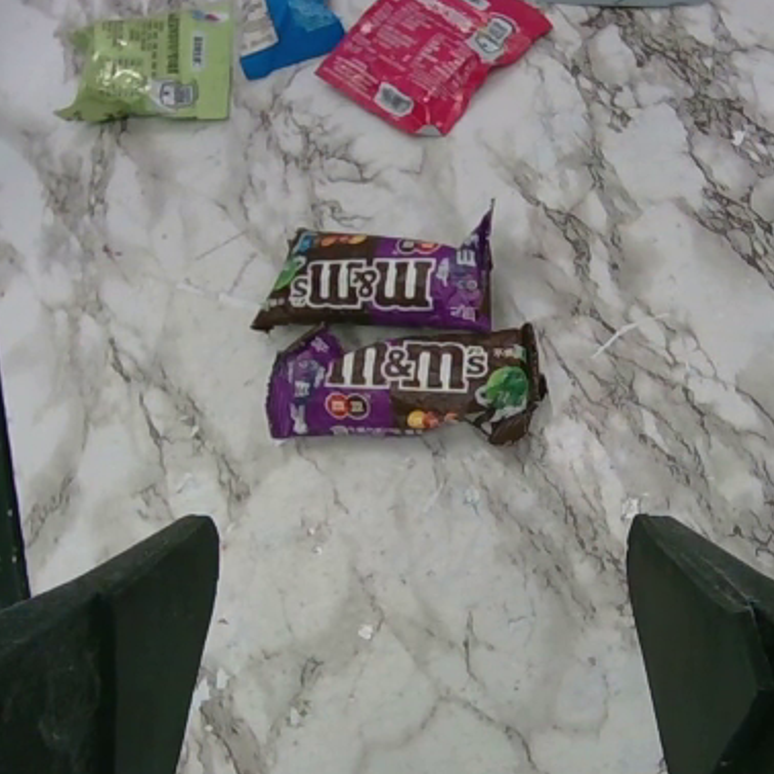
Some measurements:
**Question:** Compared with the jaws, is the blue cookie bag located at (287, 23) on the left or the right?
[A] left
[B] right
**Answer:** [A]

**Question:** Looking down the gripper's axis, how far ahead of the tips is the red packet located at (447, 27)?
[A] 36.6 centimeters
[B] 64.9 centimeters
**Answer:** [A]

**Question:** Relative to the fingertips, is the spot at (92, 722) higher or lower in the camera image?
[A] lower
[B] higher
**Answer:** [A]

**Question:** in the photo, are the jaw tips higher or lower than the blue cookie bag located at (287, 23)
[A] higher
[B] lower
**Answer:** [B]

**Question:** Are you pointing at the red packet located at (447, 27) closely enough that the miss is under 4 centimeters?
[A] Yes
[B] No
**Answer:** [B]

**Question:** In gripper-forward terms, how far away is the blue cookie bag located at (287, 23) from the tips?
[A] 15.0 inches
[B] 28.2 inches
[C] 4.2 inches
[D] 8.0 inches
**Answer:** [A]

